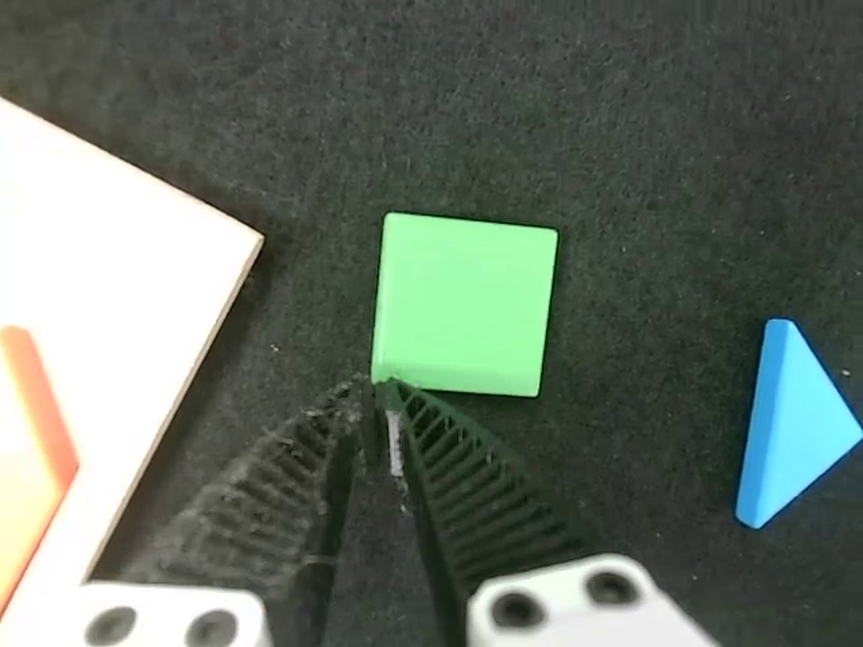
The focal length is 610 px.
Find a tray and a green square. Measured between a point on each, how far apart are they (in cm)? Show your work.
Tray: at (123, 283), depth ≈ 12.6 cm
Green square: at (468, 305), depth ≈ 12.8 cm
Offset across the image ≈ 7.1 cm
Depth offset = 12.8 − 12.6 = 0.2 cm
Distance = √(offset across the image² + depth offset²) = √(7.1² + 0.2²) = 7.1 cm
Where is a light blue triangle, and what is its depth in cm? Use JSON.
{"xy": [789, 419], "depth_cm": 13.8}
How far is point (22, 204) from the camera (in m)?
0.123
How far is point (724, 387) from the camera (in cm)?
14.5
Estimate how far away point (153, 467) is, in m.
0.133
